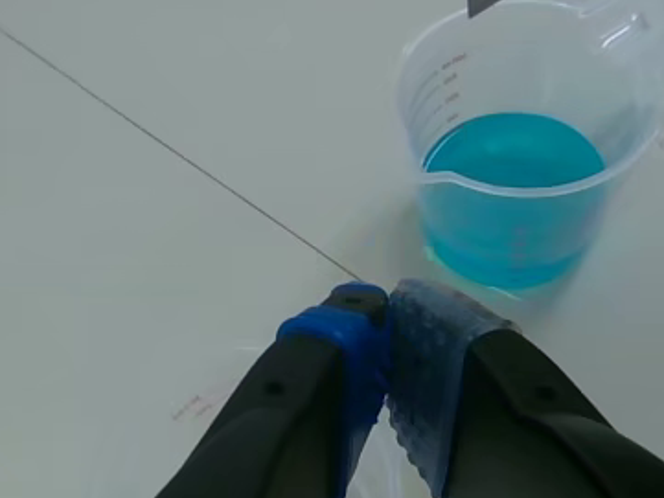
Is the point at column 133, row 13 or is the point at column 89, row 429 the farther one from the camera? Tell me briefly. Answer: The point at column 133, row 13 is the more distant one.
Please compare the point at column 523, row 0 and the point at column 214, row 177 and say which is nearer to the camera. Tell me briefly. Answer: It's the point at column 523, row 0.
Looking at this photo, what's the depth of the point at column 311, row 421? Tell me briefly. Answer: About 9.2 centimeters from the camera.
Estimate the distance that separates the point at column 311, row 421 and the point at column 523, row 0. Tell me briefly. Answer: roughly 23.3 centimeters
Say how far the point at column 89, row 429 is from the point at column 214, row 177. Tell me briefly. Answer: Best guess: 13.7 centimeters.
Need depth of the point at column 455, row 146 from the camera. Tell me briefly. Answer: It's 31.9 centimeters away.
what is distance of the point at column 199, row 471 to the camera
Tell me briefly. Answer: I'd estimate 7.6 centimeters.
